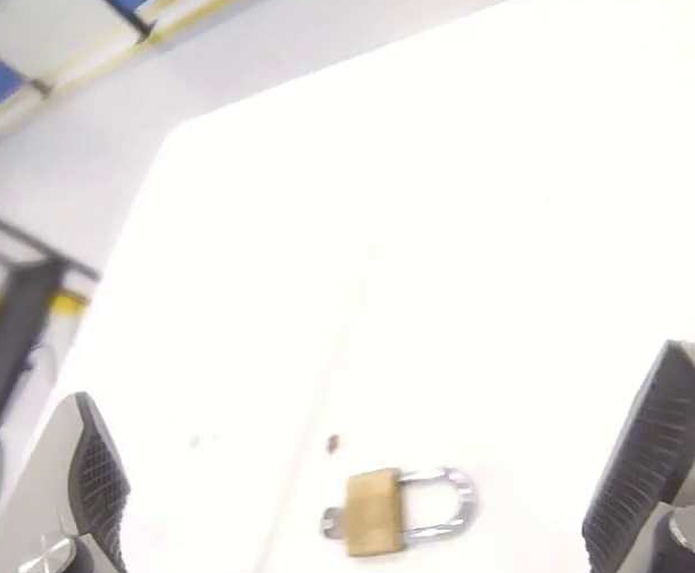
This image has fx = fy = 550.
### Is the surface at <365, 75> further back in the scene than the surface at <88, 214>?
No.

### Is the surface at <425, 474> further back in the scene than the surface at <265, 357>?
No.

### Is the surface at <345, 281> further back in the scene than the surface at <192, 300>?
No.

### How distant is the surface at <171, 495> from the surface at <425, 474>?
Just about 0.219 m.

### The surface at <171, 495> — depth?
Estimated at 0.400 m.

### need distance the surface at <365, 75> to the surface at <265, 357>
I get 0.269 m.

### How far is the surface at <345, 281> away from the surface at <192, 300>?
Around 0.179 m.

